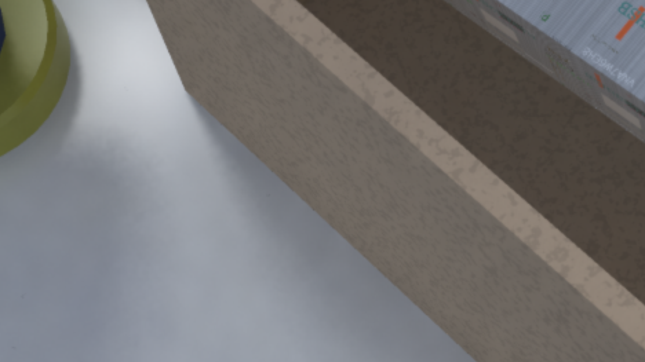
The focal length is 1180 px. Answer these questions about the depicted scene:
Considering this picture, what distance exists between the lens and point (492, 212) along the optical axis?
15.90 inches

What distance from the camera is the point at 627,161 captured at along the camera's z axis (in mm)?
636

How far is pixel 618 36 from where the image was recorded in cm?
42.2

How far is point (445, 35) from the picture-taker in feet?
2.202

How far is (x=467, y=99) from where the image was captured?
2.153 ft

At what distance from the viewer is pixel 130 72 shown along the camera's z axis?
2.233ft
